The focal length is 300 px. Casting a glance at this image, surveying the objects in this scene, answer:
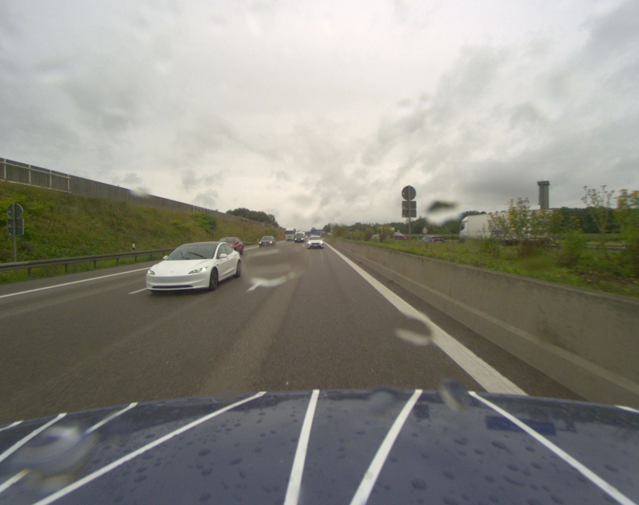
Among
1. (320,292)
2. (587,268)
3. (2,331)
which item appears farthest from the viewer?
(320,292)

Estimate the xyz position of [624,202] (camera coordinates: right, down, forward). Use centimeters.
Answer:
(402, -67, 400)

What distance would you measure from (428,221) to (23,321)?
220 feet

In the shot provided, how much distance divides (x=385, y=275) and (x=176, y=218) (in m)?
43.5

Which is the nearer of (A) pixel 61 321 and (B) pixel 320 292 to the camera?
(A) pixel 61 321

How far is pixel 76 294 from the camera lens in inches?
383

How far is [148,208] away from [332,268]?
36.8 m

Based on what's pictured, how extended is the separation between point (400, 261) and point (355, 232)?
2720cm

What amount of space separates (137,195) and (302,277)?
40.2m

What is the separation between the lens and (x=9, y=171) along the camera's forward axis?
24.4 metres

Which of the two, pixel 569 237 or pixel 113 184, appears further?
pixel 113 184

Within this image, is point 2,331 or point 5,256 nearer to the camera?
point 2,331

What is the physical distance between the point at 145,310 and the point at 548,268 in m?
8.78

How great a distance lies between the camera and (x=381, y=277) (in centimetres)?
1125

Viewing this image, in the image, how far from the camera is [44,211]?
21.6 metres

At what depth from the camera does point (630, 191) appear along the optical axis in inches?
160

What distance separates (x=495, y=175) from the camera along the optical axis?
3255 cm

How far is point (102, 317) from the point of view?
22.3 feet

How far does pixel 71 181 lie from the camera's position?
101 feet

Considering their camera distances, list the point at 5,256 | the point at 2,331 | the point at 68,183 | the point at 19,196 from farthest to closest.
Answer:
1. the point at 68,183
2. the point at 19,196
3. the point at 5,256
4. the point at 2,331

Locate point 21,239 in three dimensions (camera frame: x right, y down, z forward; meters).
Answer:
(-18.16, -0.79, 18.36)

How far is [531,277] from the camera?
5.20 meters

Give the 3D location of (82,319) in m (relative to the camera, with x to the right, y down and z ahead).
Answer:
(-5.18, 1.45, 6.67)
